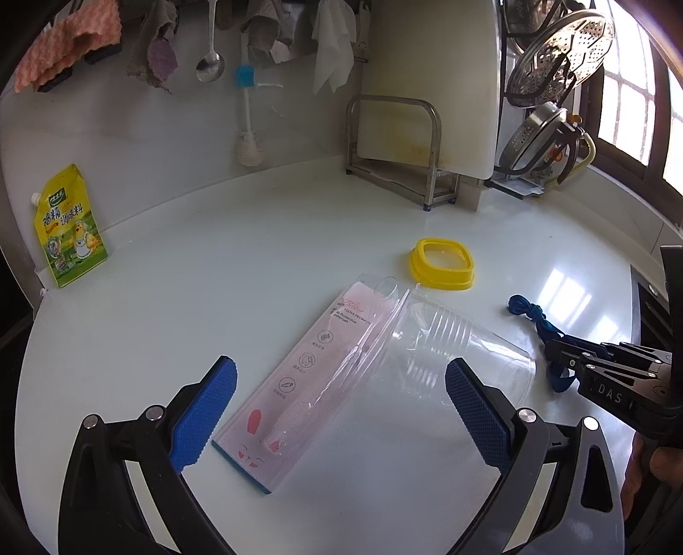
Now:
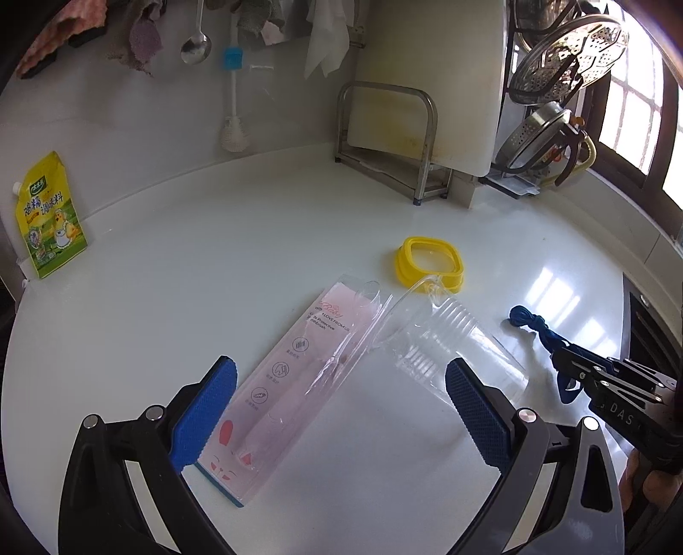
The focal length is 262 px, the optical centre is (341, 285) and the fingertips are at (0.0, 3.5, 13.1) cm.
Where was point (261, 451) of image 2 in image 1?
[289, 437]
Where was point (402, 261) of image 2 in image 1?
[416, 260]
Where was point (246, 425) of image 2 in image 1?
[274, 413]
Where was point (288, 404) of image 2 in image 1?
[315, 391]
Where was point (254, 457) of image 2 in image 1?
[282, 443]
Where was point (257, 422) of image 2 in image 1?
[284, 409]
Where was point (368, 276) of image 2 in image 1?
[385, 273]
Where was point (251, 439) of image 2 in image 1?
[279, 426]
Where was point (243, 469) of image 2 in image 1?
[271, 456]
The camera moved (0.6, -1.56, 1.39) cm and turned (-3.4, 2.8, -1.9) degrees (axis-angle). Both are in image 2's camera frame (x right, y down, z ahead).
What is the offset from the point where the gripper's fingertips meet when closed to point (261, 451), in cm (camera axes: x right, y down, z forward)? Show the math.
Match in image 1: (289, 437)
Lens distortion: too large to triangulate
Depth by eye ≈ 12.4 cm
Right of the camera ≈ -4.6 cm
Down from the camera ≈ 9.5 cm
Offset = (right, down, depth) − fingertips = (-4.6, 9.5, 12.4) − (0.0, 3.5, 13.1) = (-4.6, 6.0, -0.7) cm
Between the fingers? no
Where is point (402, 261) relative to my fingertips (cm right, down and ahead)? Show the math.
Match in image 1: (416, 260)
Lens distortion: small
Corrected for the turn = (416, 260) rotated by (3.4, -2.8, 1.9) degrees = (404, 247)
Disparity in y = 247 − 261 = -14 px
Pixels from centre = 247 − 285 = -38 px
Depth = (focal length × move down − pixels from centre × move ahead) ÷ disparity = (262 × (-1.56) − (-38) × 1.39) ÷ (-14) = (-408.72 − (-52.82)) ÷ (-14) = -355.9 ÷ (-14) = 25.4 cm
Right of the camera = (x − centre x) × depth ÷ focal length = (402 − 341) × 25.4 ÷ 262 = 5.9 cm
Down from the camera = (y − centre y) × depth ÷ focal length = (261 − 285) × 25.4 ÷ 262 = -2.3 cm
Offset = (right, down, depth) − fingertips = (5.9, -2.3, 25.4) − (0.0, 3.5, 13.1) = (5.9, -5.8, 12.3) cm
Between the fingers? no
